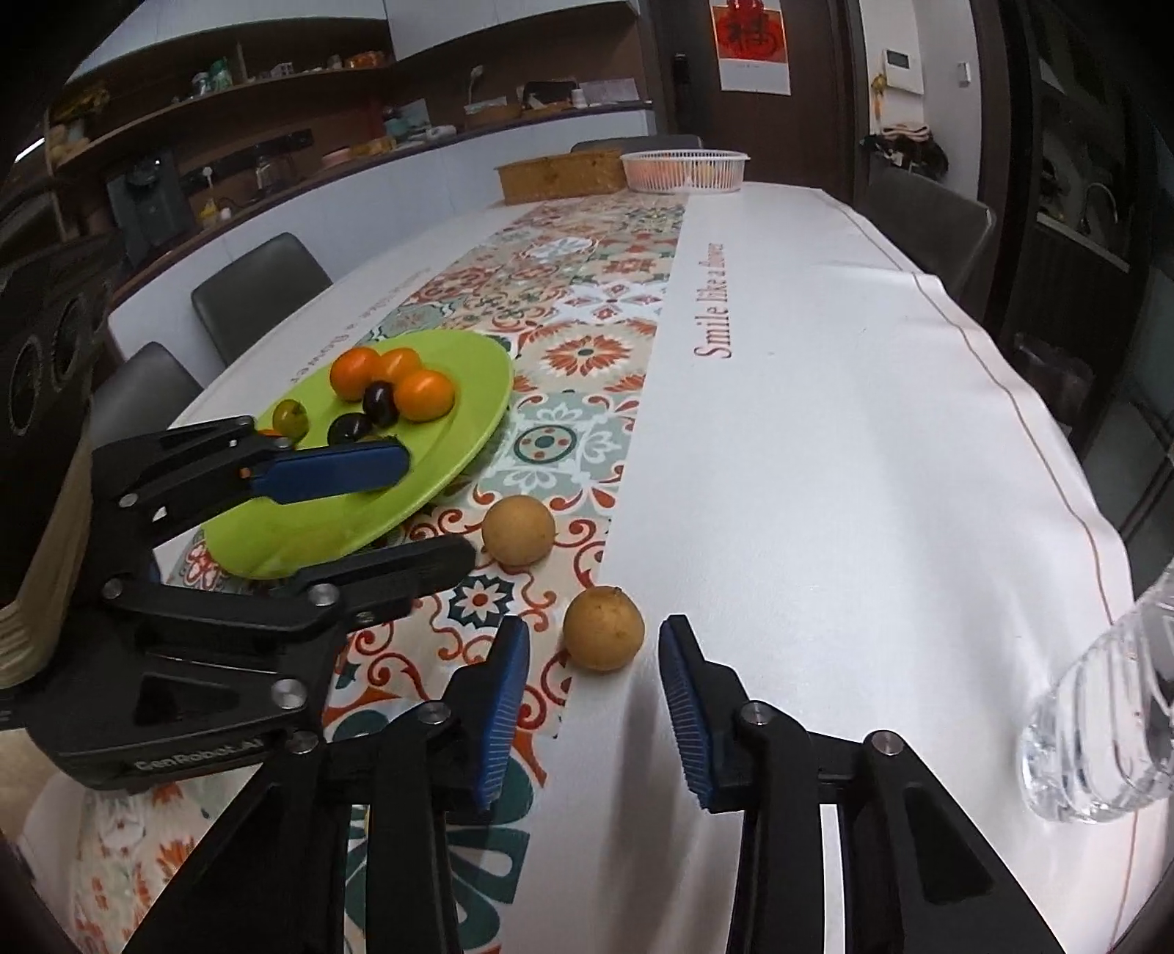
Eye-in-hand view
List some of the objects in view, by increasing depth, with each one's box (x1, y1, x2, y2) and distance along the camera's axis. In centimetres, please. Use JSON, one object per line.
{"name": "round brown fruit", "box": [563, 586, 645, 672], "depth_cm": 13.0}
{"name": "round brown fruit", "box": [481, 495, 555, 568], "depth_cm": 16.3}
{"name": "orange cherry tomato", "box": [393, 369, 455, 423], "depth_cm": 23.4}
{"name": "dark purple fruit", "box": [362, 381, 399, 429], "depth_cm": 23.6}
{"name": "orange cherry tomato", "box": [373, 348, 423, 385], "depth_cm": 26.0}
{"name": "orange cherry tomato", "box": [329, 346, 379, 402], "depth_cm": 26.4}
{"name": "white plastic basket", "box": [622, 149, 749, 194], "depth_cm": 66.2}
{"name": "brown woven basket", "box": [497, 150, 626, 205], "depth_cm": 73.6}
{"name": "gray chair", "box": [191, 233, 332, 364], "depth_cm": 77.5}
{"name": "gray chair", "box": [570, 134, 703, 154], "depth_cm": 90.0}

